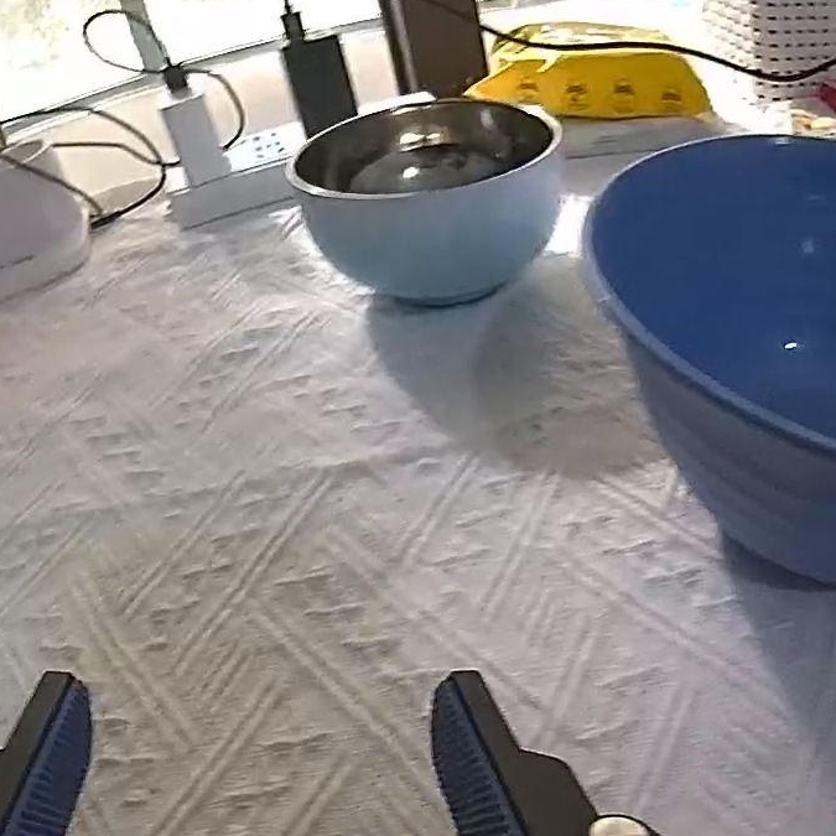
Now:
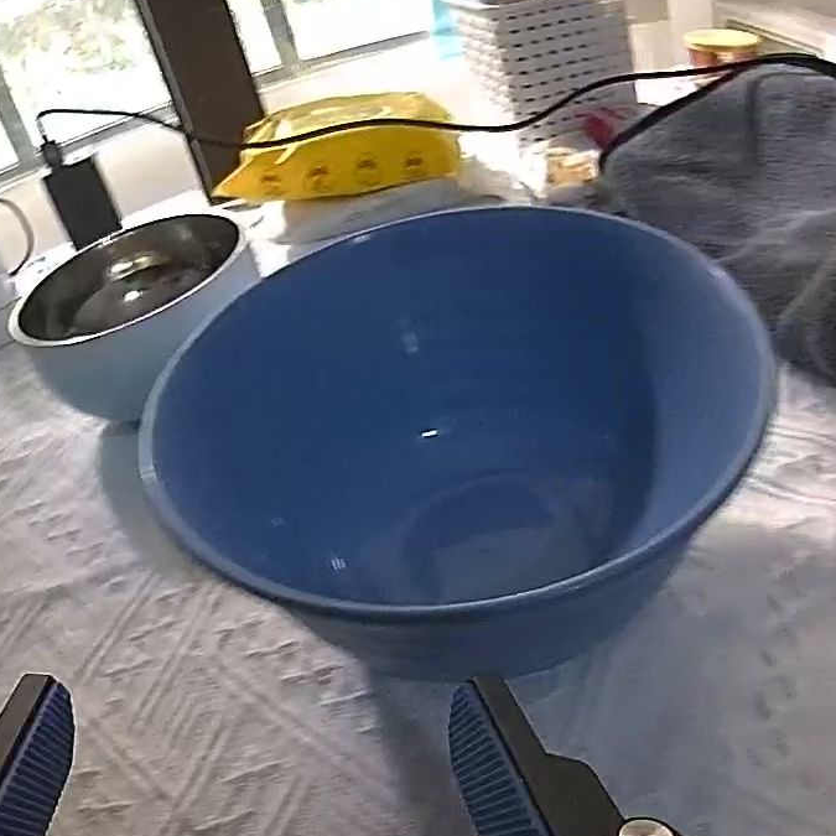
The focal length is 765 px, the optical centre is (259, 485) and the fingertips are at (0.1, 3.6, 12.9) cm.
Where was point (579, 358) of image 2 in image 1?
out of view
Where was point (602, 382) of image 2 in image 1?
out of view
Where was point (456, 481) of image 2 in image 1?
[812, 395]
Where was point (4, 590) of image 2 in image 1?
[277, 463]
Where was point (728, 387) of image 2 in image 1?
out of view
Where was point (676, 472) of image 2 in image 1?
out of view
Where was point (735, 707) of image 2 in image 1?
out of view
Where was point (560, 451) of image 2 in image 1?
out of view
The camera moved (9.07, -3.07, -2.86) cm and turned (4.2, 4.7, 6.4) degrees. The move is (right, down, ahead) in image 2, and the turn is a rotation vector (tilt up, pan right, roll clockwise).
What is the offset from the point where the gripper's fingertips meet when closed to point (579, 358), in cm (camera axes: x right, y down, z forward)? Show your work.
Match in image 1: out of view, so can't triangulate
Depth: about 23.6 cm
Right of the camera: about 10.6 cm
Down from the camera: about -4.2 cm
Offset = (right, down, depth) - fingertips = (10.6, -4.2, 23.6) - (0.1, 3.6, 12.9) = (10.5, -7.8, 10.7) cm
Between the fingers? no
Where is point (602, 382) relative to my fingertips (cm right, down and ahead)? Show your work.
Match in image 1: out of view, so can't triangulate
Depth: about 23.1 cm
Right of the camera: about 11.2 cm
Down from the camera: about -3.4 cm
Offset = (right, down, depth) - fingertips = (11.2, -3.4, 23.1) - (0.1, 3.6, 12.9) = (11.1, -7.0, 10.2) cm
Between the fingers? no
